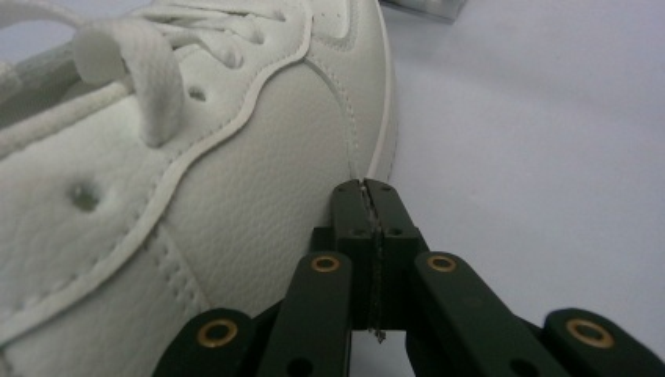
From the viewpoint of this photo, the white sneaker at (195, 195) is 73 mm away.
Comparing the spot at pixel (535, 85) and the spot at pixel (118, 321), the more distant object is the spot at pixel (535, 85).
Relative to the camera, the spot at pixel (236, 242) sits at a depth of 78 mm.
By my estimate, the spot at pixel (543, 57) is 173 mm from the camera.
The distance from the camera to the spot at pixel (168, 264) is 67 mm.
In the real scene, the white sneaker at (195, 195) and the spot at pixel (543, 57) are separated by 184 mm, point to point.
